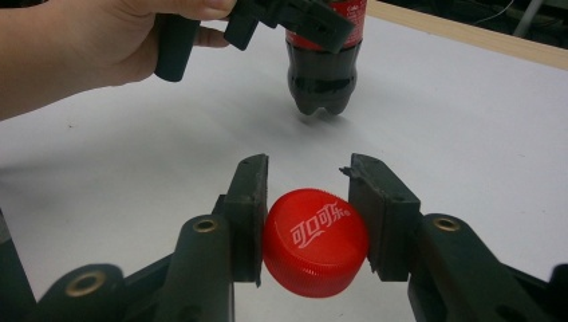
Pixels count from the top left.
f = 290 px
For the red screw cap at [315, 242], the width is 3 cm.
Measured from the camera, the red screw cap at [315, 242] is 8 cm away.
